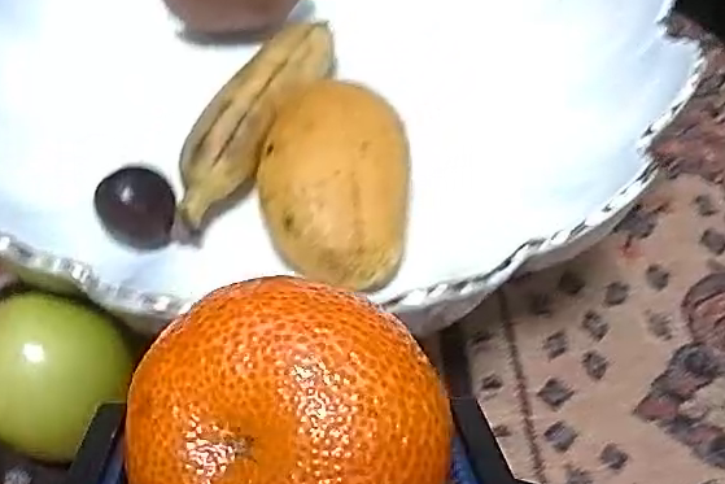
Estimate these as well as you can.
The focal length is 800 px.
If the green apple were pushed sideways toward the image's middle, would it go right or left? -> right
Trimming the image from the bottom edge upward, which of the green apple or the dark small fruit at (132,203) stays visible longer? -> the dark small fruit
